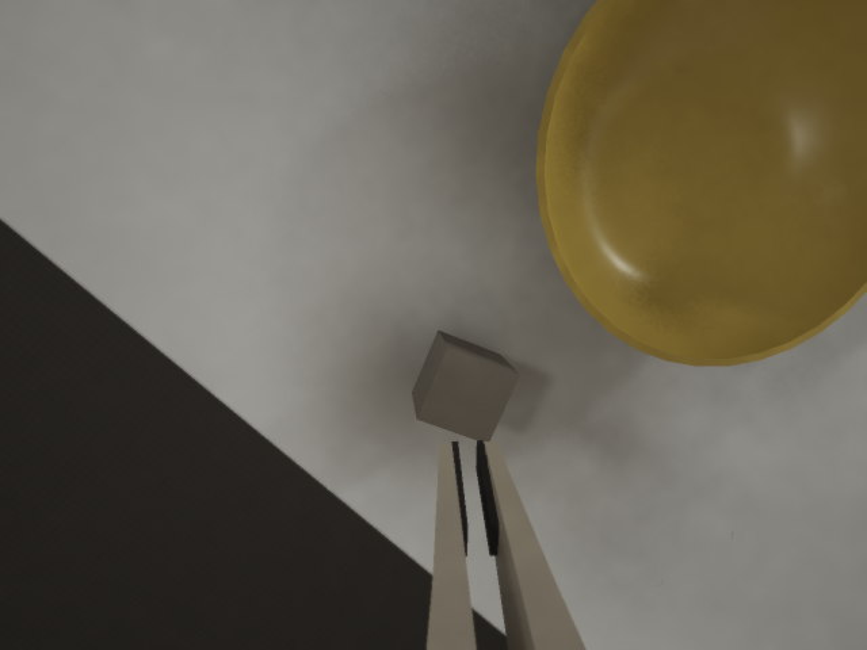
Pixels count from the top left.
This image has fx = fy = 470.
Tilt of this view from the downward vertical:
13 deg
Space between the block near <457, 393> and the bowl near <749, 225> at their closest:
34 mm
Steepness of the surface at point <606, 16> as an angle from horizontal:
62 deg
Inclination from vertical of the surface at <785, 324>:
27 deg
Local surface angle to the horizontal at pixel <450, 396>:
0 deg
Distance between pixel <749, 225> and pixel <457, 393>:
150 mm
